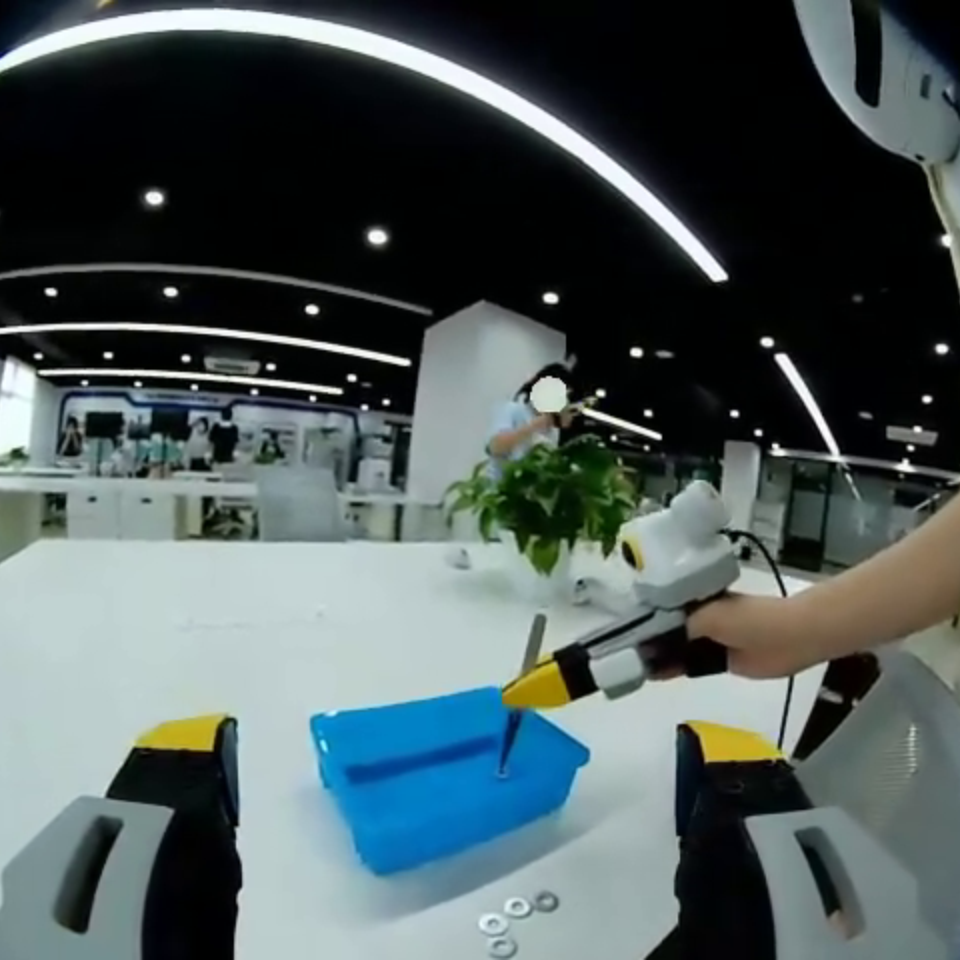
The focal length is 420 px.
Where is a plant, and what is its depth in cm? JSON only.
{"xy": [557, 503], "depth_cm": 76.7}
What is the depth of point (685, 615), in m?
0.238
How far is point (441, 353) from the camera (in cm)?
376.6
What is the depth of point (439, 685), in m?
0.447
